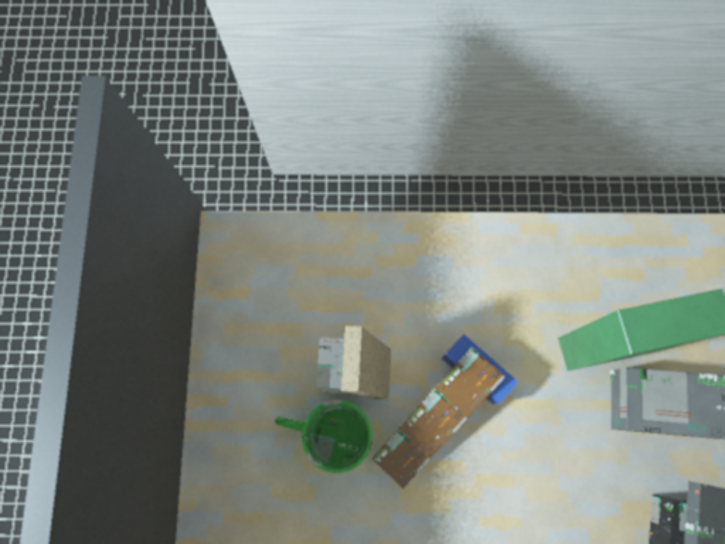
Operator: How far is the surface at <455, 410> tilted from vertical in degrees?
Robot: 73
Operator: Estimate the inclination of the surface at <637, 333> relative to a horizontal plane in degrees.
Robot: 0
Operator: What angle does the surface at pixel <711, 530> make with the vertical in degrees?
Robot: 64
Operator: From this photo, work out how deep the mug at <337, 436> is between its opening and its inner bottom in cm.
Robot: 6.2
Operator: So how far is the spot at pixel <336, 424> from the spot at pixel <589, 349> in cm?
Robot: 30.9
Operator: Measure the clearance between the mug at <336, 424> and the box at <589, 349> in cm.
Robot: 25.3
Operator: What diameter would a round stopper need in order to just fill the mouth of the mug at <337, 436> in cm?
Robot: 7.2
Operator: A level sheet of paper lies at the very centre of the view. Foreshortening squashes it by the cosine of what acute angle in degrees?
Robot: 14
